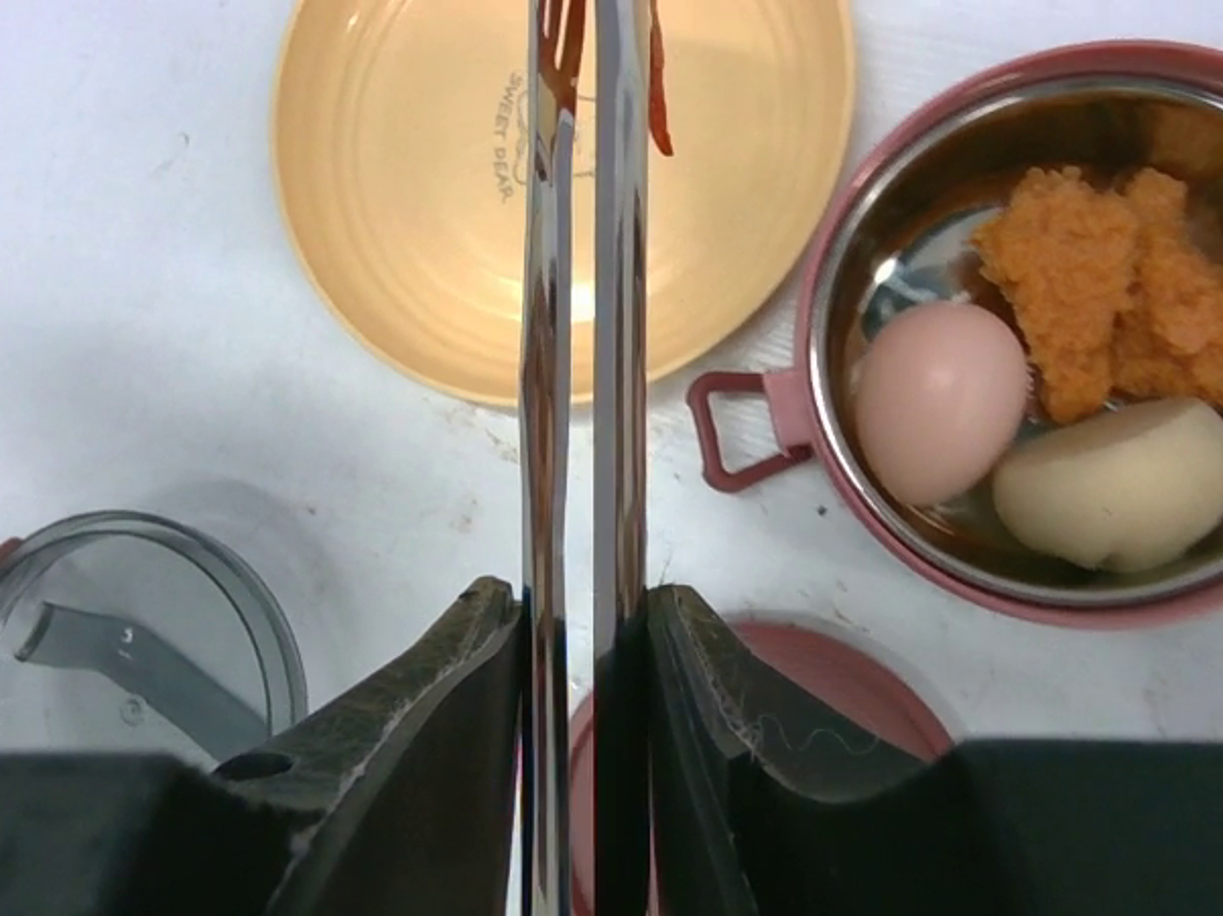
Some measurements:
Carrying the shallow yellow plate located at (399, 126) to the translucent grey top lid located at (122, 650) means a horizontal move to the left in the frame.
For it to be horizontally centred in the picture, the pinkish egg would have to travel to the left.
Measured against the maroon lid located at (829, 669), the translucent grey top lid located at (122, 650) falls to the left in the image.
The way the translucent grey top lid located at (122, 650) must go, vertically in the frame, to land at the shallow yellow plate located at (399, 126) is up.
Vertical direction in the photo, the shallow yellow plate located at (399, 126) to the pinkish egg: down.
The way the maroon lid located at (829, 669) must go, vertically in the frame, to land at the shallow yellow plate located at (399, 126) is up.
